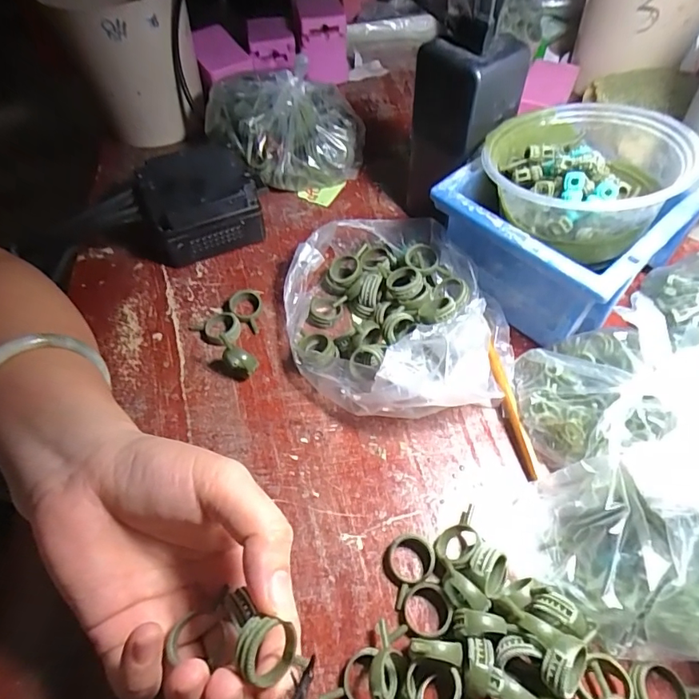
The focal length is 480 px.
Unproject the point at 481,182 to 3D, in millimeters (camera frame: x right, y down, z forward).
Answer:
(84, -106, 303)

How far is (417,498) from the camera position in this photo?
26.6 centimetres

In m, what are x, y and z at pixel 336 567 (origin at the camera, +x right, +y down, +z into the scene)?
(-0.007, 0.113, 0.246)

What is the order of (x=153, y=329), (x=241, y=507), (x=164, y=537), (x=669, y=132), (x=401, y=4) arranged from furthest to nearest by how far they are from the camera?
(x=401, y=4)
(x=153, y=329)
(x=669, y=132)
(x=164, y=537)
(x=241, y=507)

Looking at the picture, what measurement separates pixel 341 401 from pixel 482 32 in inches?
8.98

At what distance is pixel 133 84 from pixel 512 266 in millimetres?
350

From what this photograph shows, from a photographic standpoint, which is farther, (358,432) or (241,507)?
(358,432)

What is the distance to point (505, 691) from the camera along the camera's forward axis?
197 millimetres

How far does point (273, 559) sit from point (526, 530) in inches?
5.44

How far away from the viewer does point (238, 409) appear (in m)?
0.300

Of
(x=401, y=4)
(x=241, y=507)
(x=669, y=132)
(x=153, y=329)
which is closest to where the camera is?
(x=241, y=507)

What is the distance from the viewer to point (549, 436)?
268mm

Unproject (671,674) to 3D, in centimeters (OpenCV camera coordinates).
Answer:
(14.5, 14.6, 21.4)

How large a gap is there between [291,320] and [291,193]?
14.9cm

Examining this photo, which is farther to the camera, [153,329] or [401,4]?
[401,4]

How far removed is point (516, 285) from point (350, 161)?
7.76 inches

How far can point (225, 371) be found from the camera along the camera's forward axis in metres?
0.315

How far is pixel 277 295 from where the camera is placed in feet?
1.153

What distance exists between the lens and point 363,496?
10.50 inches

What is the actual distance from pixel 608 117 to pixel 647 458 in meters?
0.220

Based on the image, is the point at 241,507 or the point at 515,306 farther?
the point at 515,306

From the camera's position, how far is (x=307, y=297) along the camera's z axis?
1.112ft

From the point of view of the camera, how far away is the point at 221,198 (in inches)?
13.36
